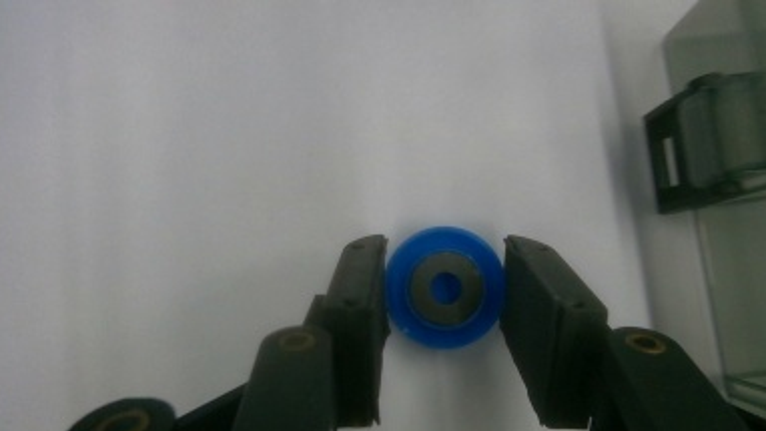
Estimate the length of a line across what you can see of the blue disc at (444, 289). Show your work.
Real span ≈ 2.4 cm
Endpoints: (444, 227), (444, 347)
Apparent span = 347 - 227 = 120 px
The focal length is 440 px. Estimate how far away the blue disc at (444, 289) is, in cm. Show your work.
Depth = focal length * real span / apparent span = 440 * 2.4 / 120 = 8.8 cm
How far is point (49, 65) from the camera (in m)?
0.124
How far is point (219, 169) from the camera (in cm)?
12.0
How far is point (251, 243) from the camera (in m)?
0.118
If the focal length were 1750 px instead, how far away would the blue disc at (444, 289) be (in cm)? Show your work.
Depth = focal length * real span / apparent span = 1750 * 2.4 / 120 = 35.0 cm
